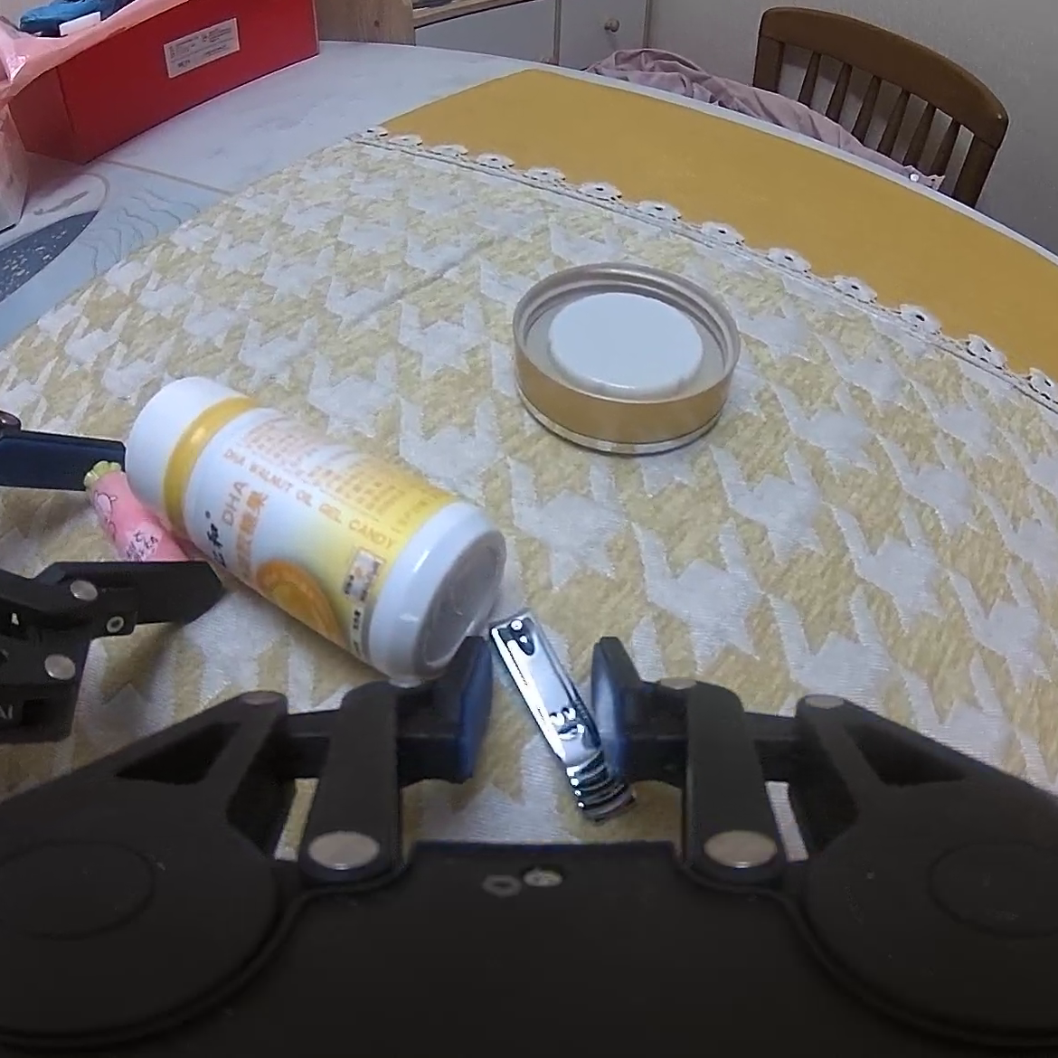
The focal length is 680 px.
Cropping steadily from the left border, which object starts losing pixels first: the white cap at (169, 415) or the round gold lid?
the white cap
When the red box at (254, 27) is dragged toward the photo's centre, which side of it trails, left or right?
left
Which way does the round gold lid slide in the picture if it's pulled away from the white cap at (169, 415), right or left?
right
